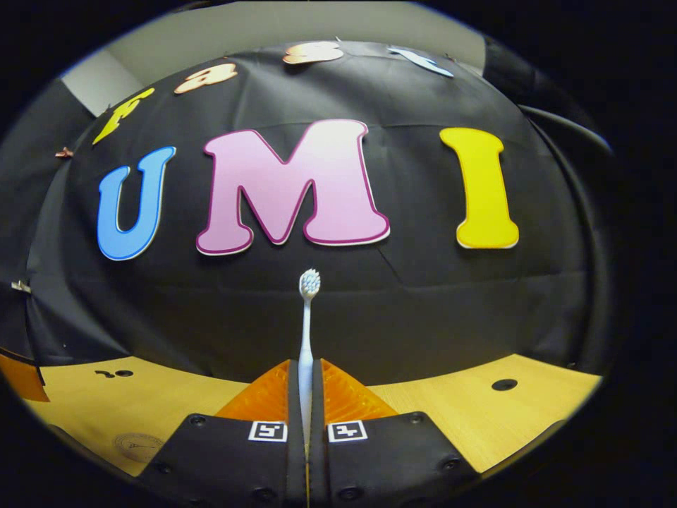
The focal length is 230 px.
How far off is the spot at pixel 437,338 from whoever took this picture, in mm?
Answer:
391
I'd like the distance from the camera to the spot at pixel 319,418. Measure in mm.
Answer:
63
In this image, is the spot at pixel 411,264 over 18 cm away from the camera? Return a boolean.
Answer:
True
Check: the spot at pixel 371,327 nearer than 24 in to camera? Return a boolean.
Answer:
True
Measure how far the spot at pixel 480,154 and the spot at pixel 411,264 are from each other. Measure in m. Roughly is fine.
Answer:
0.35
